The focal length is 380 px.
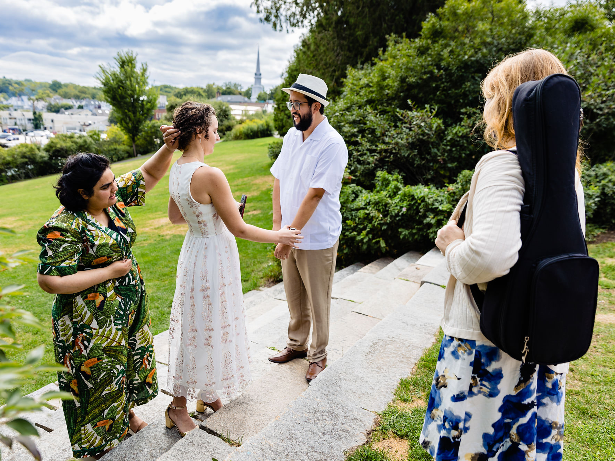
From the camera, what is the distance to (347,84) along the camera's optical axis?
1036 centimetres

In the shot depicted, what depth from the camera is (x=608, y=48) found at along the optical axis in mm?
8912

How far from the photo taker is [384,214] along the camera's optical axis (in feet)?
20.9

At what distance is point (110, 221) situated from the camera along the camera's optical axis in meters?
2.35

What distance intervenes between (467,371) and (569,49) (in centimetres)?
905

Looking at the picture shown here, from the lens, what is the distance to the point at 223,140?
1359 inches

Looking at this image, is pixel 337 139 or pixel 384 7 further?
pixel 384 7

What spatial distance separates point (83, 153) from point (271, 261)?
488 cm

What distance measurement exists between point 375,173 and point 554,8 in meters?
7.16

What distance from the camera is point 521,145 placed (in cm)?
135

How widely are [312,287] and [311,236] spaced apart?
16.0 inches

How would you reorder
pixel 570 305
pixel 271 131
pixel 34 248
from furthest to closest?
pixel 271 131 → pixel 34 248 → pixel 570 305

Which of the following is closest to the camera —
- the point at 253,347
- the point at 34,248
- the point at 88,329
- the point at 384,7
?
the point at 88,329

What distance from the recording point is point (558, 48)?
810 cm

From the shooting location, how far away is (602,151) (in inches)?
337

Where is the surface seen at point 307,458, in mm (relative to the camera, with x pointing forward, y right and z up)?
(2024, 0, -1202)

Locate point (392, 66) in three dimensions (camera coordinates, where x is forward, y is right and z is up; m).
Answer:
(9.08, 2.00, 3.87)

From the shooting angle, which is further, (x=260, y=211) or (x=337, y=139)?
(x=260, y=211)

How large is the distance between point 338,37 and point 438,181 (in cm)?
861

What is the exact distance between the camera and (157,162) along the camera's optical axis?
8.69 ft

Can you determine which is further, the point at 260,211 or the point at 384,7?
the point at 384,7

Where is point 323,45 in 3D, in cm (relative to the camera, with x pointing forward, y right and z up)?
(1394, 56, 670)

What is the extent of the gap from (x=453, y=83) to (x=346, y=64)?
6.59 m
